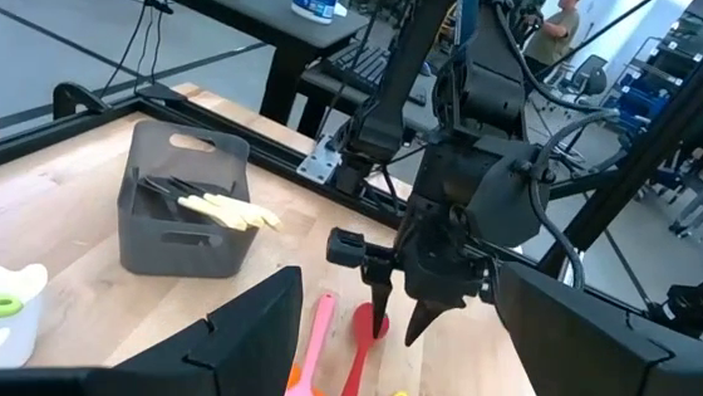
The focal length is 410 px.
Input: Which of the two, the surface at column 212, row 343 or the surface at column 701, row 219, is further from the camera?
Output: the surface at column 701, row 219
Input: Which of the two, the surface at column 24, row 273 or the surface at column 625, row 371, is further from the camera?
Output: the surface at column 24, row 273
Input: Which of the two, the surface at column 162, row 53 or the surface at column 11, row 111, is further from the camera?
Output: the surface at column 162, row 53
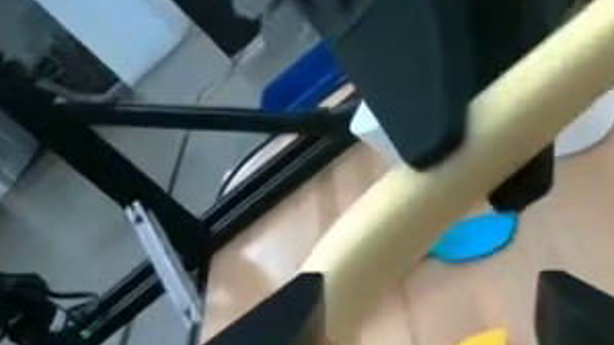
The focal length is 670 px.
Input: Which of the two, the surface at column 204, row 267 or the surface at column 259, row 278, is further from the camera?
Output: the surface at column 204, row 267
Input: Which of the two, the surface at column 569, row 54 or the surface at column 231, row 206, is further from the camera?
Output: the surface at column 231, row 206
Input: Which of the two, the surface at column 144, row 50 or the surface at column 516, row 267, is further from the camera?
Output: the surface at column 144, row 50
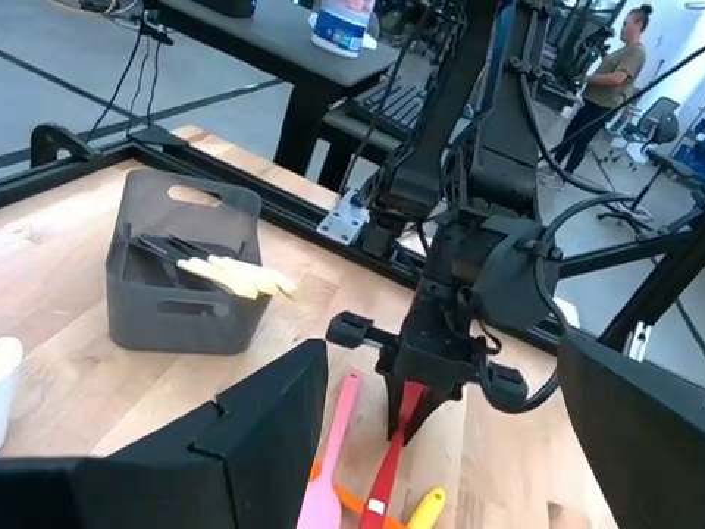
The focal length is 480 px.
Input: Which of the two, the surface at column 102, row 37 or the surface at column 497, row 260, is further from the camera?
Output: the surface at column 102, row 37
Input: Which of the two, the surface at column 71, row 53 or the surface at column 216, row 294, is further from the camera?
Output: the surface at column 71, row 53
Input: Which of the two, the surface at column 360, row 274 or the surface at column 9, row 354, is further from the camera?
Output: the surface at column 360, row 274
